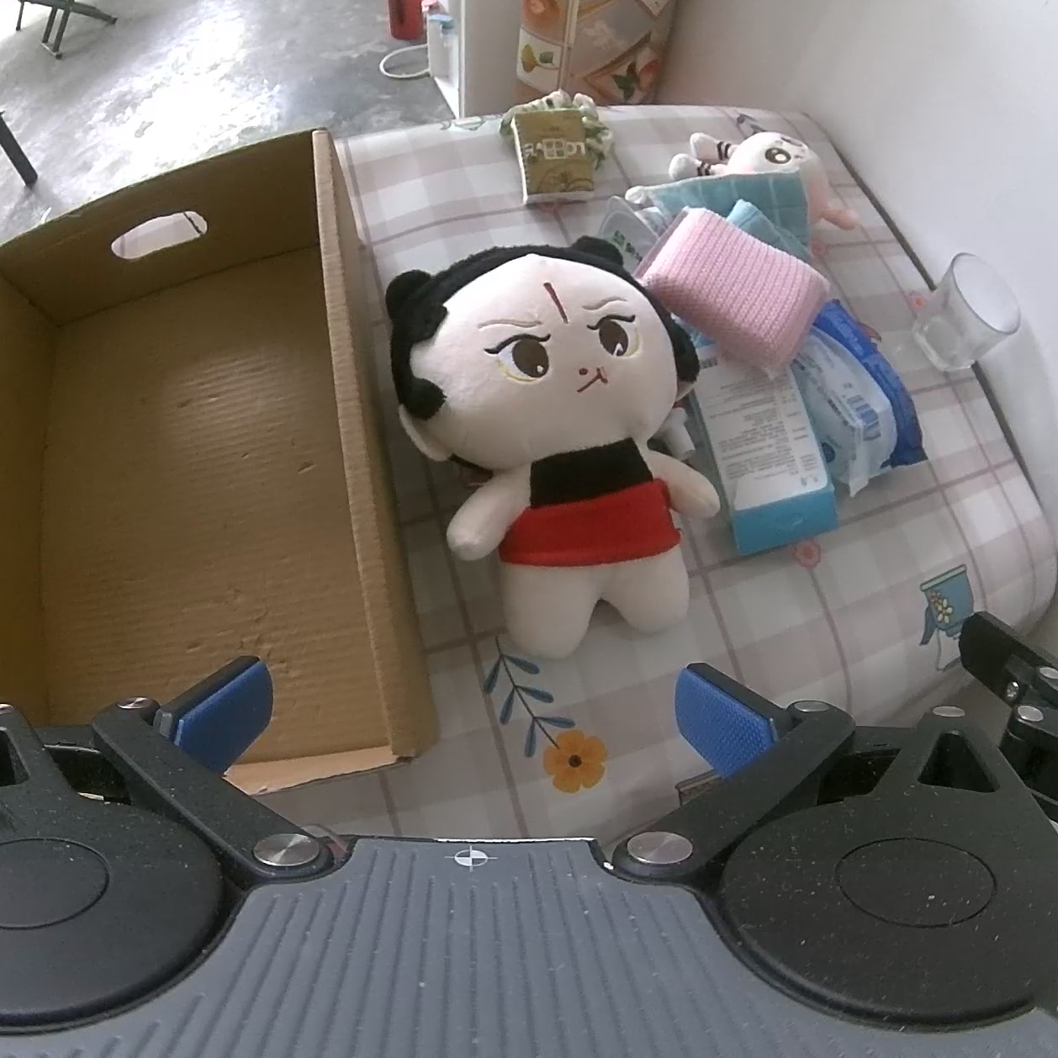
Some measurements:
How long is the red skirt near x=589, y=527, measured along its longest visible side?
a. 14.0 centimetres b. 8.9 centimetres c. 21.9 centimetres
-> b. 8.9 centimetres
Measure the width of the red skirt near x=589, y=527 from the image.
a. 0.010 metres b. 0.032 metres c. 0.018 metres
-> b. 0.032 metres
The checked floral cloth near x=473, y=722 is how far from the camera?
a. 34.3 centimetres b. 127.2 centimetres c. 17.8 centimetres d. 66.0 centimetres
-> a. 34.3 centimetres
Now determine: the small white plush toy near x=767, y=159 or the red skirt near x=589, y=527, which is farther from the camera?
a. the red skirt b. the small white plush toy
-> b. the small white plush toy
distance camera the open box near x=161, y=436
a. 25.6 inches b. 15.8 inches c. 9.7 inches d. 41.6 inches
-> b. 15.8 inches
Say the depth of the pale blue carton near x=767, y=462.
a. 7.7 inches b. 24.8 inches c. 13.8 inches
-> c. 13.8 inches
